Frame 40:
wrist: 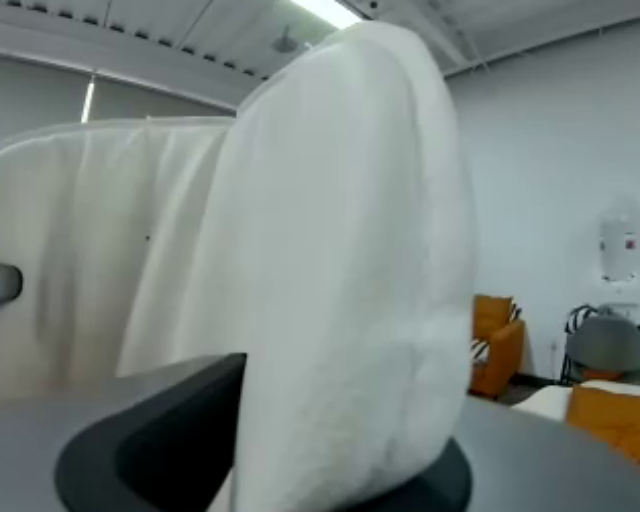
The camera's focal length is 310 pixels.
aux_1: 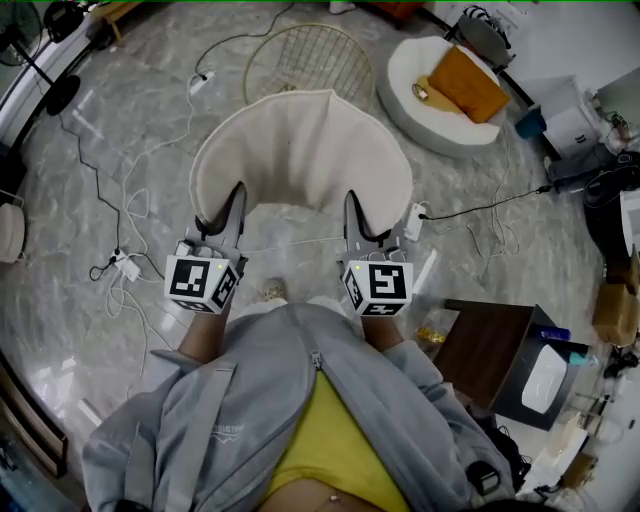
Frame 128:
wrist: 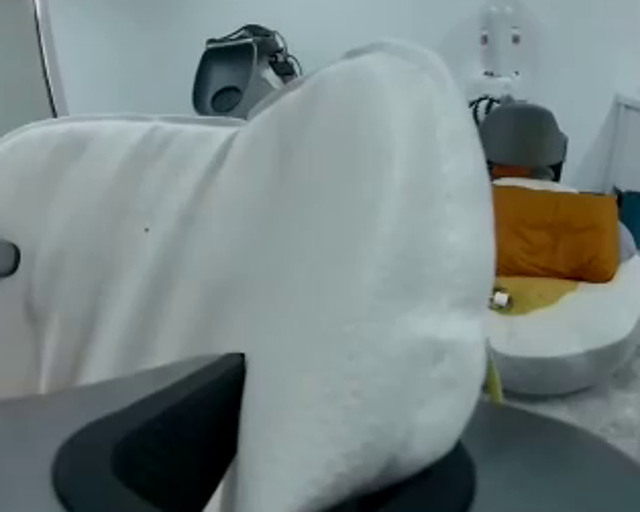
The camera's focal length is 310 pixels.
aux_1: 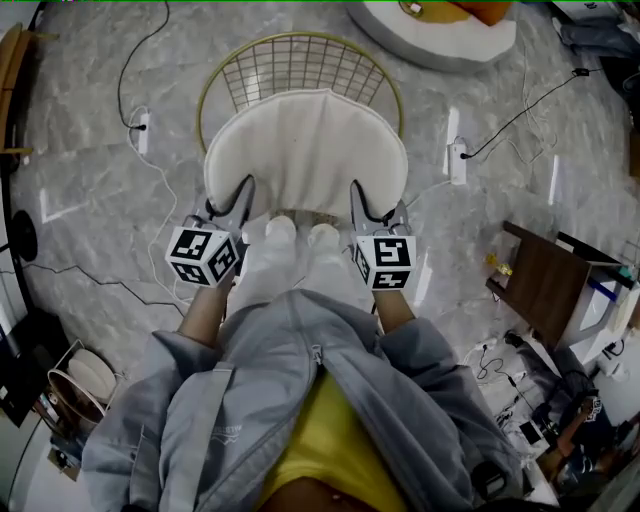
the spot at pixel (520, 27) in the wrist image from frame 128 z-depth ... 138 centimetres
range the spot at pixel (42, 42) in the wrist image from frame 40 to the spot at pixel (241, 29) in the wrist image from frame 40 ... 183 centimetres
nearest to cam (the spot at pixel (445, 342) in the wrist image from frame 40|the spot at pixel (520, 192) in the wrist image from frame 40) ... the spot at pixel (445, 342) in the wrist image from frame 40
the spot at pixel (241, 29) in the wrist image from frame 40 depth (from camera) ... 215 centimetres
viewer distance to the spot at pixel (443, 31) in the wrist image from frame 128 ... 168 centimetres
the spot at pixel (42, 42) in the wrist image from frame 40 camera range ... 157 centimetres
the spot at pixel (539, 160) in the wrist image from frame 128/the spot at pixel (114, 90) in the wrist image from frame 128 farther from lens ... the spot at pixel (114, 90) in the wrist image from frame 128
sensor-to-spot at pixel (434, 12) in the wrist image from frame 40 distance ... 189 centimetres
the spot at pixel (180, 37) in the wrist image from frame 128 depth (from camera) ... 215 centimetres
